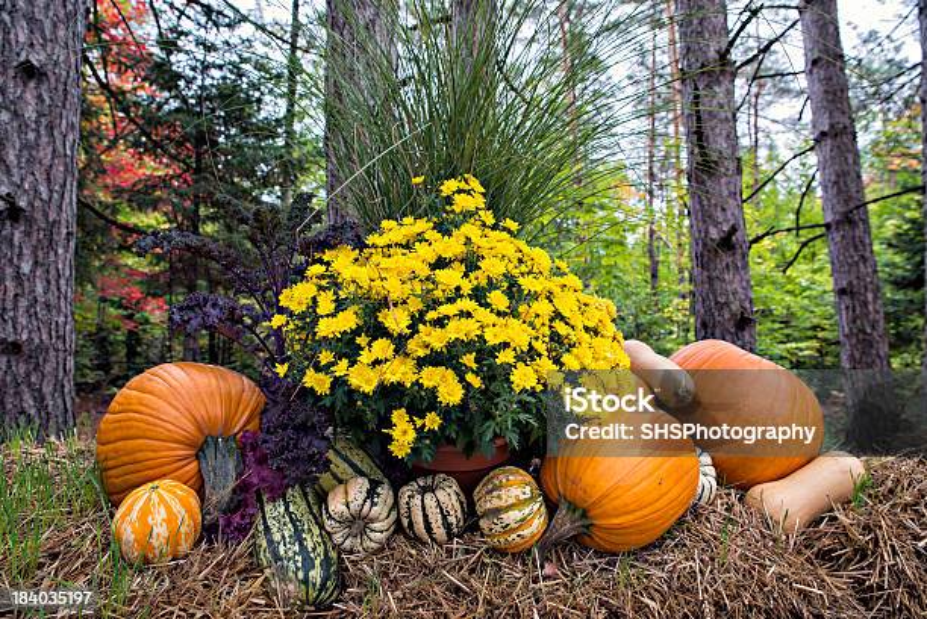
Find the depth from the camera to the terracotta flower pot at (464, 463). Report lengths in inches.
41.9 inches
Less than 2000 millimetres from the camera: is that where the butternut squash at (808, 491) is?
yes
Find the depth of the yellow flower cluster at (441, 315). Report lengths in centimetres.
103.6 centimetres
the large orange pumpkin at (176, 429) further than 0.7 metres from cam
yes
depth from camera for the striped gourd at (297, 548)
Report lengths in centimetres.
95.7 centimetres
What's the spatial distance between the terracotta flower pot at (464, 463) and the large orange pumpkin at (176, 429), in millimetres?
465 millimetres
